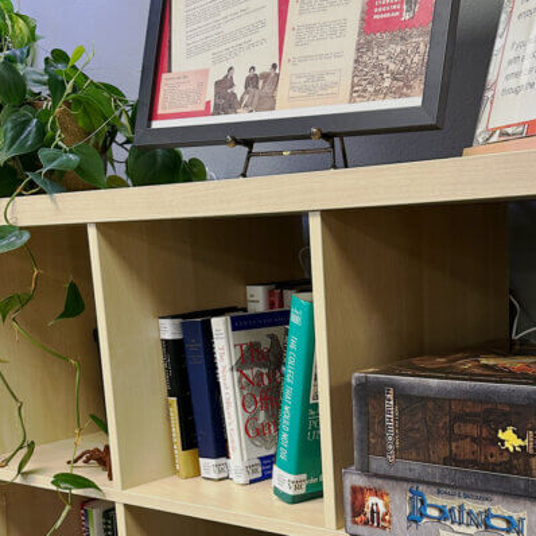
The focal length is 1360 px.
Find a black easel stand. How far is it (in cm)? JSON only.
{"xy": [295, 151], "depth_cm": 159.0}
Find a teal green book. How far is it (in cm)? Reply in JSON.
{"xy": [299, 412], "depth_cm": 152.6}
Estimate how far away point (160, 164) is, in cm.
176.5
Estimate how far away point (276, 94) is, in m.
1.579
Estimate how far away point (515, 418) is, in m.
1.297
